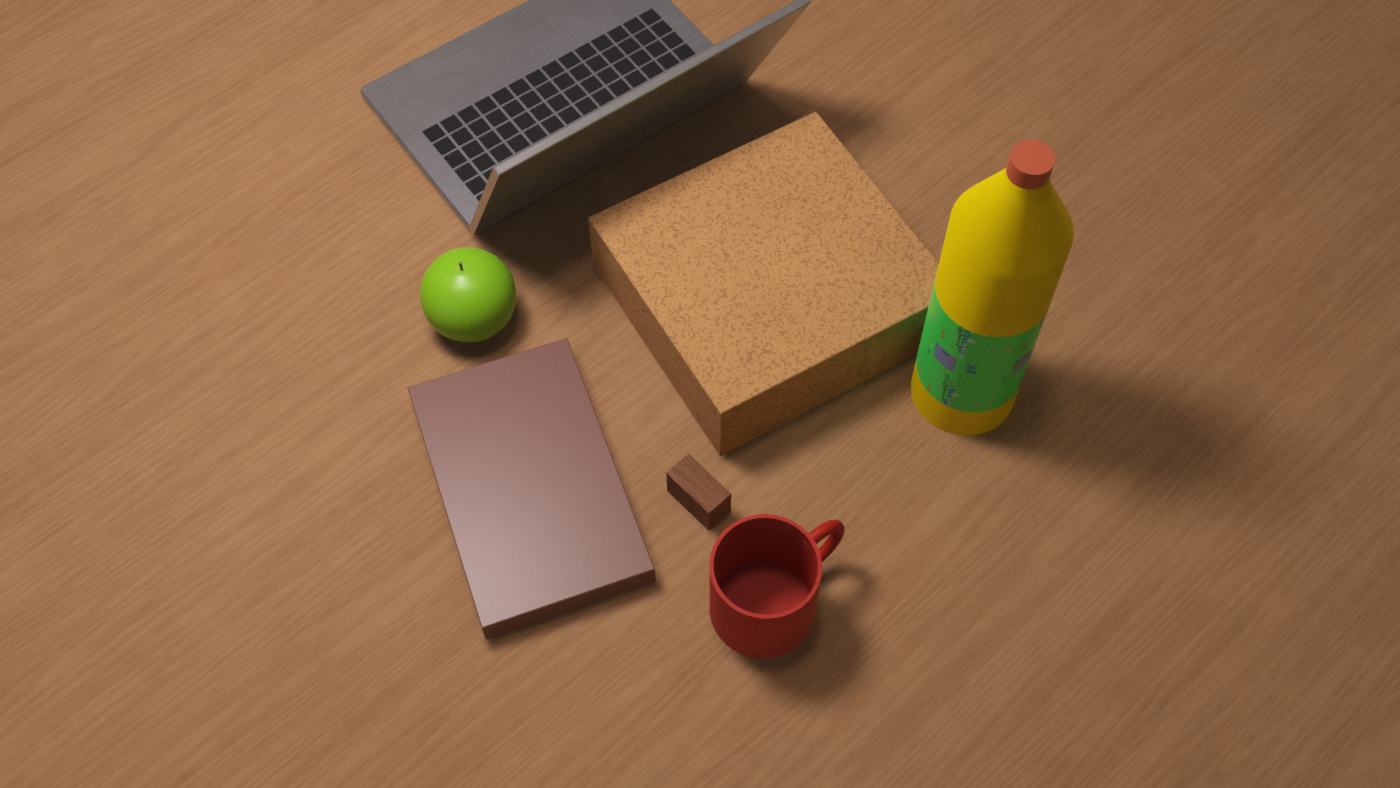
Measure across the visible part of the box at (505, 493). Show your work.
Physical span ≈ 13.9 cm
Edges: (446, 513), (612, 458)
Span in the image = sqrt((612 - 446)^2 + (513 - 458)^2) = 175 px
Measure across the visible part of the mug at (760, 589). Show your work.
Physical span ≈ 10.9 cm
Edges: (739, 652), (786, 518)
Span in the image = sqrt((786 - 739)^2 + (652 - 518)^2) = 142 px
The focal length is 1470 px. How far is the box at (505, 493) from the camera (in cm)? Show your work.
Depth = focal length * physical span / span in the image = 1470 * 13.9 / 175 = 116.8 cm
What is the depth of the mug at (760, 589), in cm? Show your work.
Depth = focal length * physical span / span in the image = 1470 * 10.9 / 142 = 112.8 cm
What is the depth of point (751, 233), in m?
1.236
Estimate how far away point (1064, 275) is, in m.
1.303
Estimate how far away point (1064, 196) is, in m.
1.346
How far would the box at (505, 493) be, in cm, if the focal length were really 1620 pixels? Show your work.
Depth = focal length * physical span / span in the image = 1620 * 13.9 / 175 = 128.7 cm
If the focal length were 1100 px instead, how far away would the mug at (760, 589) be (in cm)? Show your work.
Depth = focal length * physical span / span in the image = 1100 * 10.9 / 142 = 84.4 cm
